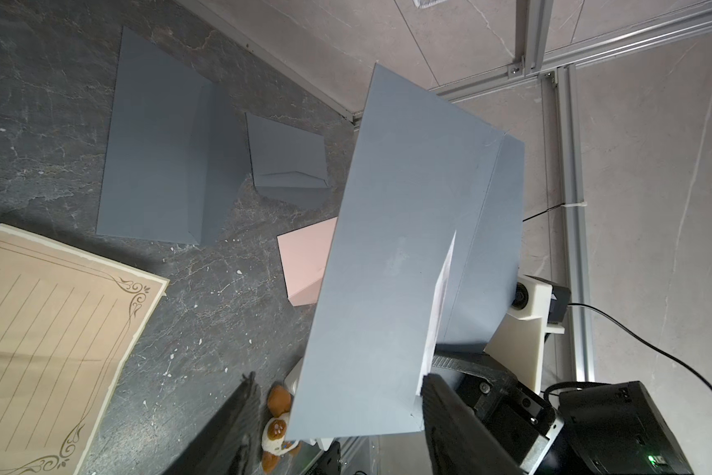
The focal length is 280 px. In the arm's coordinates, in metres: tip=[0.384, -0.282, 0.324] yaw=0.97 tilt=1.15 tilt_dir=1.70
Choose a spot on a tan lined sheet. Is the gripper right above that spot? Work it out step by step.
Tan lined sheet: at (39, 336)
Going straight down, the gripper lands at: (49, 333)
Offset right in the picture ≈ -0.006 m
Offset up in the picture ≈ -0.003 m
Picture right, in the arm's axes = (cos(yaw), sin(yaw)) = (cos(0.97), sin(0.97)) = (0.565, 0.825)
Picture up, in the arm's axes = (-sin(yaw), cos(yaw)) = (-0.825, 0.565)
Move = offset right × picture right + offset up × picture up = -0.006 × (0.565, 0.825) + (-0.003) × (-0.825, 0.565) = (-0.001, -0.007) m
Goal = tip + move = (0.384, -0.282) + (-0.001, -0.007) = (0.383, -0.289) m
Distance to move = √((-0.001)² + (-0.007)²) = 0.007 m
Lined up (within 0.02 m)? 0.007 < 0.02, so yes
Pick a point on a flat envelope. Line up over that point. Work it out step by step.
Flat envelope: at (161, 158)
Going straight down, the gripper lands at: (49, 333)
Offset right in the picture ≈ 0.070 m
Offset up in the picture ≈ 0.184 m
Picture right, in the arm's axes = (cos(yaw), sin(yaw)) = (cos(0.97), sin(0.97)) = (0.565, 0.825)
Picture up, in the arm's axes = (-sin(yaw), cos(yaw)) = (-0.825, 0.565)
Move = offset right × picture right + offset up × picture up = 0.070 × (0.565, 0.825) + 0.184 × (-0.825, 0.565) = (-0.112, 0.162) m
Goal = tip + move = (0.384, -0.282) + (-0.112, 0.162) = (0.272, -0.120) m
Distance to move = √((-0.112)² + 0.162²) = 0.197 m
Lined up before moving (within 0.02 m)? 0.197 ≥ 0.02, so no
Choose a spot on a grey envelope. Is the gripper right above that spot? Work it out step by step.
Grey envelope: at (397, 257)
Going straight down, the gripper lands at: (49, 333)
Offset right in the picture ≈ 0.083 m
Offset up in the picture ≈ 0.053 m
Picture right, in the arm's axes = (cos(yaw), sin(yaw)) = (cos(0.97), sin(0.97)) = (0.565, 0.825)
Picture up, in the arm's axes = (-sin(yaw), cos(yaw)) = (-0.825, 0.565)
Move = offset right × picture right + offset up × picture up = 0.083 × (0.565, 0.825) + 0.053 × (-0.825, 0.565) = (0.003, 0.098) m
Goal = tip + move = (0.384, -0.282) + (0.003, 0.098) = (0.387, -0.184) m
Distance to move = √(0.003² + 0.098²) = 0.098 m
Lined up (within 0.02 m)? 0.098 ≥ 0.02, so no
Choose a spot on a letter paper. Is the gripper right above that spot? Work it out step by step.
Letter paper: at (440, 297)
Going straight down, the gripper lands at: (49, 333)
Offset right in the picture ≈ 0.123 m
Offset up in the picture ≈ 0.029 m
Picture right, in the arm's axes = (cos(yaw), sin(yaw)) = (cos(0.97), sin(0.97)) = (0.565, 0.825)
Picture up, in the arm's axes = (-sin(yaw), cos(yaw)) = (-0.825, 0.565)
Move = offset right × picture right + offset up × picture up = 0.123 × (0.565, 0.825) + 0.029 × (-0.825, 0.565) = (0.046, 0.118) m
Goal = tip + move = (0.384, -0.282) + (0.046, 0.118) = (0.430, -0.164) m
Distance to move = √(0.046² + 0.118²) = 0.127 m
Lined up (within 0.02 m)? 0.127 ≥ 0.02, so no
